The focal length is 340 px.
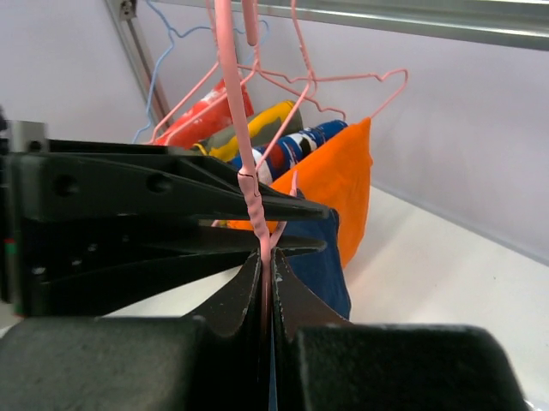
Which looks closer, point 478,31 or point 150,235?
point 150,235

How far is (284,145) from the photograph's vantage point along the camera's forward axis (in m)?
0.50

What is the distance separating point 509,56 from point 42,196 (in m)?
0.65

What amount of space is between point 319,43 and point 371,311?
58.4cm

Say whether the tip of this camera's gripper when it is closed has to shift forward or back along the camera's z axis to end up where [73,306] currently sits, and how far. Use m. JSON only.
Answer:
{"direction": "back", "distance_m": 0.027}

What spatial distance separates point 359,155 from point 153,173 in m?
0.43

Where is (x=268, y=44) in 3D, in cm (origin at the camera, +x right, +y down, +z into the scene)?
(-1.4, -42.4, 86.1)

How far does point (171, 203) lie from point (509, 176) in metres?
0.69

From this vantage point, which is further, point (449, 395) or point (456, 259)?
point (456, 259)

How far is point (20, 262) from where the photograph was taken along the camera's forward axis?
114 mm

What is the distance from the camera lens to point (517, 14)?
228 millimetres

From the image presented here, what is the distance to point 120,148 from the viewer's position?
0.16m

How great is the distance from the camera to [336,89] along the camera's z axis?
79.4 centimetres

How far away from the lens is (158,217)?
5.77 inches

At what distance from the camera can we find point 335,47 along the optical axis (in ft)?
2.39

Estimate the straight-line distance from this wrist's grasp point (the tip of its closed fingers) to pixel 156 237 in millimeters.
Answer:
49

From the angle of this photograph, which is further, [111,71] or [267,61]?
[267,61]

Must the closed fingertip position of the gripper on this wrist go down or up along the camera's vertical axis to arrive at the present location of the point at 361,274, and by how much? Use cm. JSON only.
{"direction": "down", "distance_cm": 11.2}

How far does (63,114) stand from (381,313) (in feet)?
2.51

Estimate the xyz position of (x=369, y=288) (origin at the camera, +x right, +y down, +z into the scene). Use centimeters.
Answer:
(18.4, 15.4, 64.9)

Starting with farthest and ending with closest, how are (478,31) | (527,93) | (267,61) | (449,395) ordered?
(267,61) → (527,93) → (478,31) → (449,395)

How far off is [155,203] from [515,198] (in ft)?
2.37

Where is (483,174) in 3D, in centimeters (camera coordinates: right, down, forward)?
(41.4, -6.8, 66.0)

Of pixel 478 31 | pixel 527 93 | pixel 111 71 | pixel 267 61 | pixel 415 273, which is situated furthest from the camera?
pixel 267 61

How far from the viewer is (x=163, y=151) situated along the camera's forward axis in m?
0.18

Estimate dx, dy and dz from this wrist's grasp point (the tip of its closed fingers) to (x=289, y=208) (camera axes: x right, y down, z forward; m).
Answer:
(0.011, -0.020, 0.006)

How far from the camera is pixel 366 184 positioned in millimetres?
552
